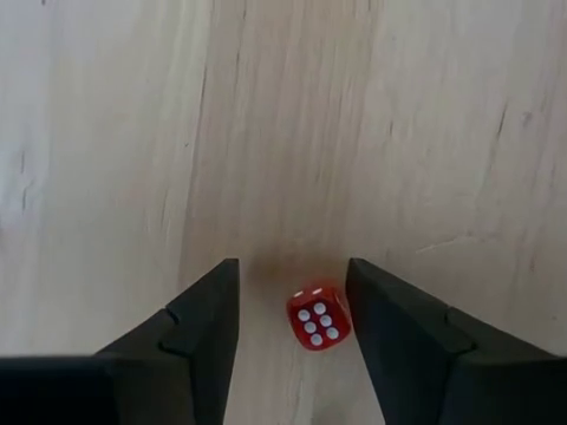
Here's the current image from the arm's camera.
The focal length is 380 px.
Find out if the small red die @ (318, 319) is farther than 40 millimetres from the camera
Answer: Yes.
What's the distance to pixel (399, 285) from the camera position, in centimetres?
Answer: 8.9
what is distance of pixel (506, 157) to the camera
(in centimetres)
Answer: 10.0
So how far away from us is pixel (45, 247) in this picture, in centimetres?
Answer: 11.4
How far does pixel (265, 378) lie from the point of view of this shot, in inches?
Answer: 4.4
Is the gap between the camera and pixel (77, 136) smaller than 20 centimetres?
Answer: Yes.
